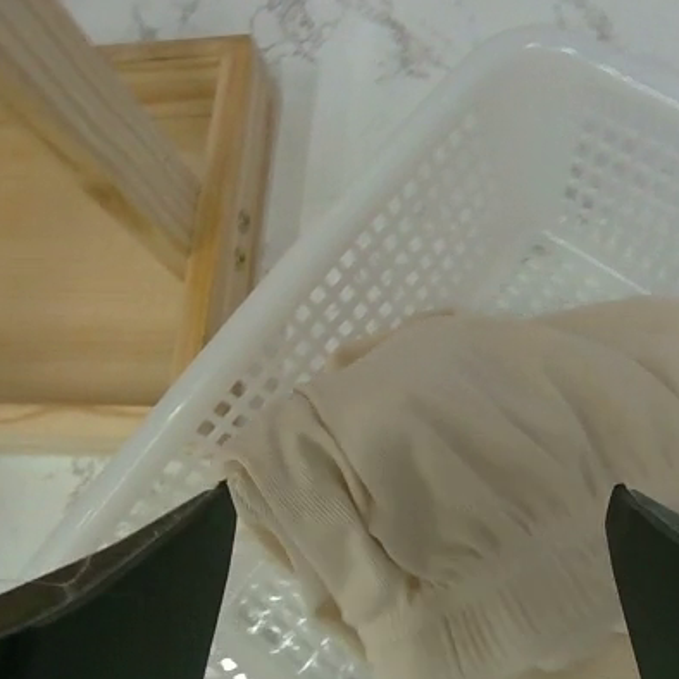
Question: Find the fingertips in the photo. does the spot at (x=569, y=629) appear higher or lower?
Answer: lower

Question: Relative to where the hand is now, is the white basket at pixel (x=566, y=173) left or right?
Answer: right

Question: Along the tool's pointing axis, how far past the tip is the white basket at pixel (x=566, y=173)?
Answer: 23.0cm

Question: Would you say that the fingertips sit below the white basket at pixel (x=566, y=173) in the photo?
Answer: yes

